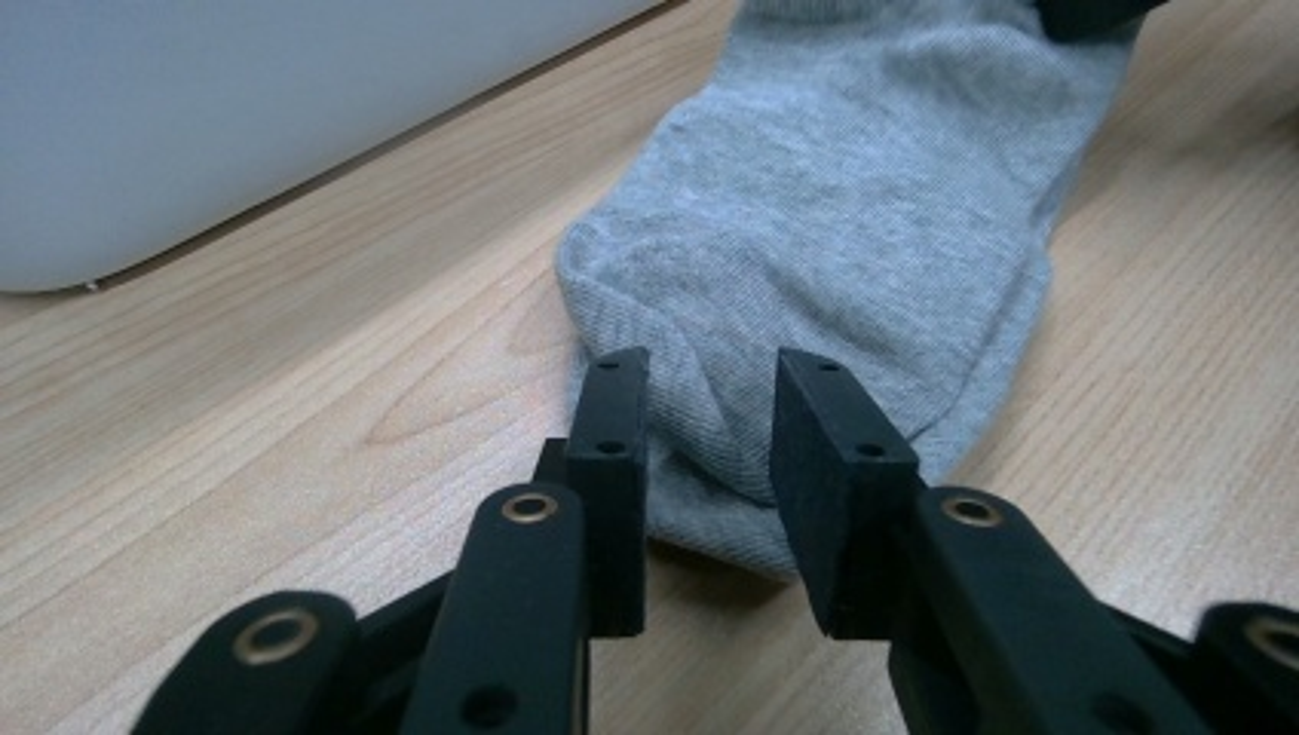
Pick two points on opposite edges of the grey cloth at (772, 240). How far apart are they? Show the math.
Actual span ≈ 8.4 cm
Opposite edges: (620, 187), (1031, 332)
Span in the image = √((1031 - 620)² + (332 - 187)²) = 436 px
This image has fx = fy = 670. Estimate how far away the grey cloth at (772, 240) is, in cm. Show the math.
Depth = focal length · actual span / span in the image = 670 · 8.4 / 436 = 12.9 cm
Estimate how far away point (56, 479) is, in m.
0.117
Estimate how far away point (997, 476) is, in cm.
10.9
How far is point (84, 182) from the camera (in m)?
0.124
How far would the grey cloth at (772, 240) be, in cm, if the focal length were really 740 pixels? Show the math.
Depth = focal length · actual span / span in the image = 740 · 8.4 / 436 = 14.3 cm
